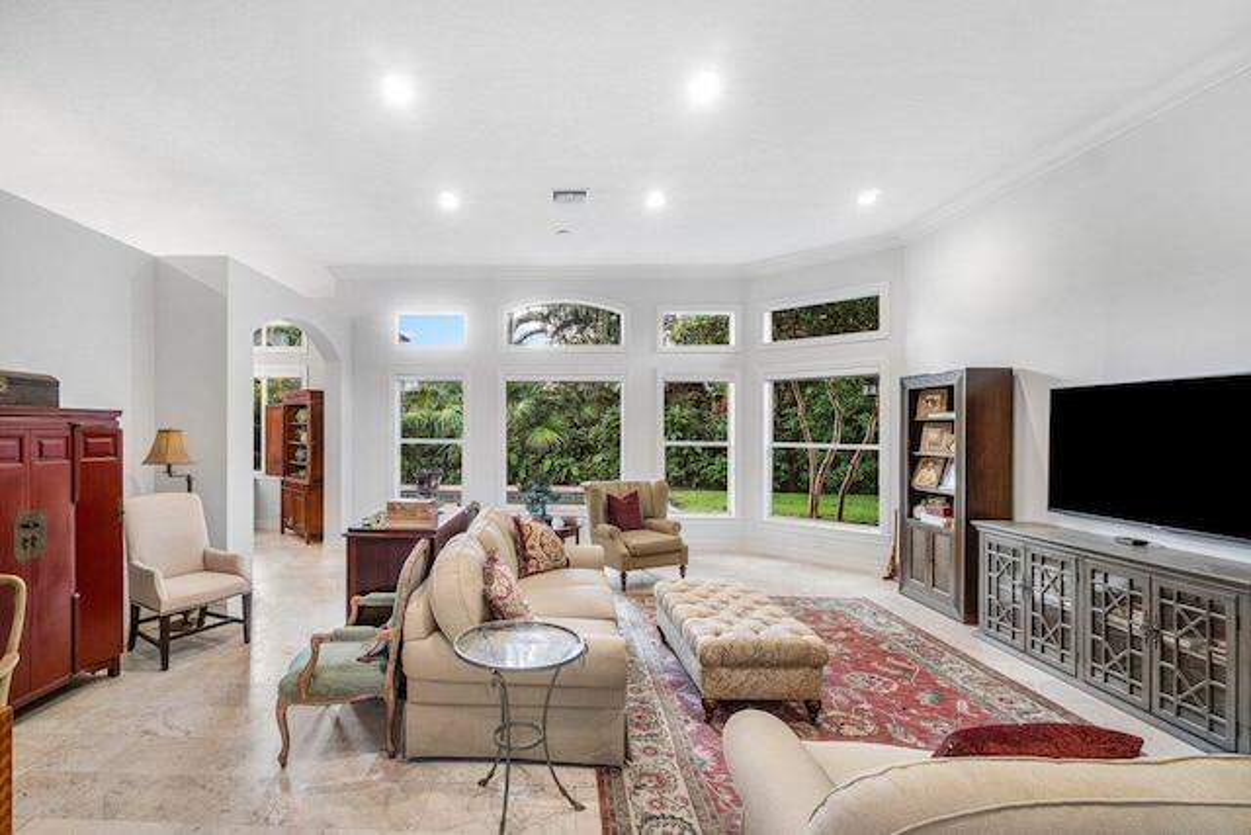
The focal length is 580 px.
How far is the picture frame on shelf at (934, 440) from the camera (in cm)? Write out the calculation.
Edge pixels: (919, 439), (954, 439)
Real span ≈ 30.1 cm
Apparent span = 954 - 919 = 35 px
Depth = focal length · real span / apparent span = 580 · 30.1 / 35 = 498.8 cm
